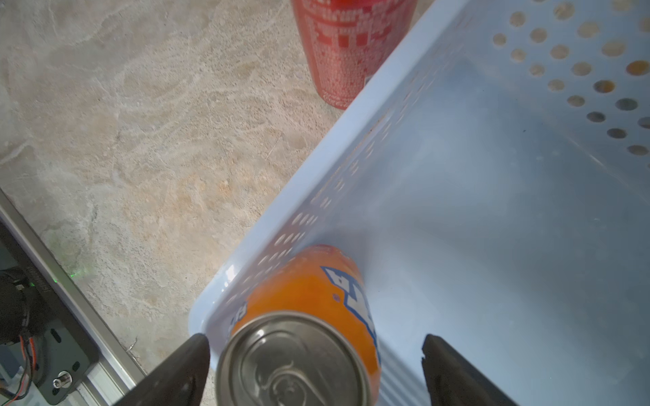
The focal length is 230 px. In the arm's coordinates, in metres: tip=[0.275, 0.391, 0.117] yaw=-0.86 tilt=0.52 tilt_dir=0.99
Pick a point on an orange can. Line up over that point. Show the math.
Orange can: at (301, 353)
Where the gripper would land: (316, 345)
Error right in the picture: about -0.003 m
Error up in the picture: about 0.006 m, ignoring height (the point only appears below the landing spot because of the viewpoint)
Picture right, in the arm's axes = (cos(yaw), sin(yaw)) = (cos(-0.86), sin(-0.86)) = (0.652, -0.758)
Picture up, in the arm's axes = (-sin(yaw), cos(yaw)) = (0.758, 0.652)
Move = error right * picture right + error up * picture up = -0.003 * (0.652, -0.758) + 0.006 * (0.758, 0.652) = (0.003, 0.006) m
New position = tip + move = (0.275, 0.391) + (0.003, 0.006) = (0.278, 0.397) m
Distance to move = sqrt(0.003^2 + 0.006^2) = 0.007 m
Lined up before moving (within 0.02 m)? 0.007 < 0.02, so yes
